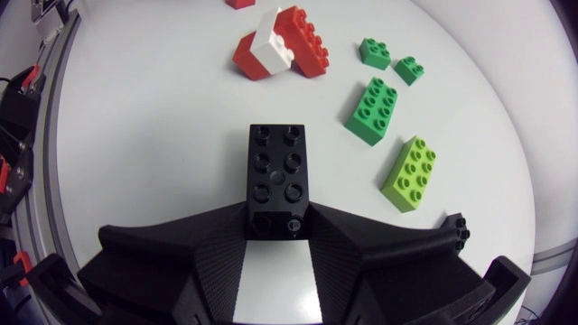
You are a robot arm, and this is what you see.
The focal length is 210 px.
The distance from the camera to the long black brick at 275,176 is 11 centimeters.
From the camera's viewpoint, the farther of pixel 293,18 and pixel 434,166 is pixel 434,166.
Pixel 278,244 appears at a camera distance of 13 centimeters.
Measured from the camera, pixel 276,274 is 12 centimeters away.
Measured from the camera, pixel 424,163 is 15 centimeters away.
The depth of pixel 442,208 is 16 centimeters.
Seen from the camera, pixel 372,32 lies at a depth of 25 centimeters.
